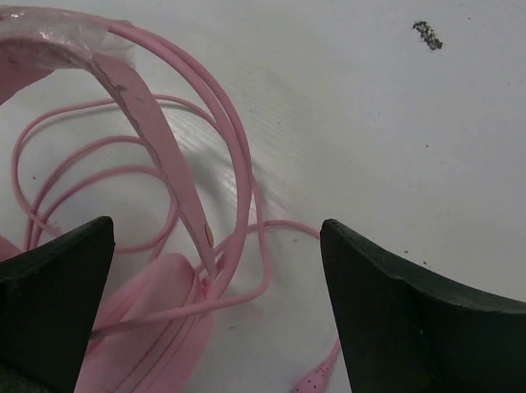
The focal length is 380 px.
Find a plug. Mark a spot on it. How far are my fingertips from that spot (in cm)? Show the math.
Where the fingertips would meet: at (215, 227), depth ≈ 14.9 cm
Plug: at (308, 391), depth ≈ 25.9 cm
Forward = object depth − fingertip depth = 25.9 − 14.9 = 11.0 cm
Right of the fingertips ≈ 6.1 cm
Down from the fingertips ≈ 12.9 cm
Total distance = √(forward² + right² + down²) = √(11.0² + 6.1² + 12.9²) = 18.0 cm
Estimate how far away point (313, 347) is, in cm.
26.6
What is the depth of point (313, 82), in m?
0.301
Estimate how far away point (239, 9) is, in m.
0.322
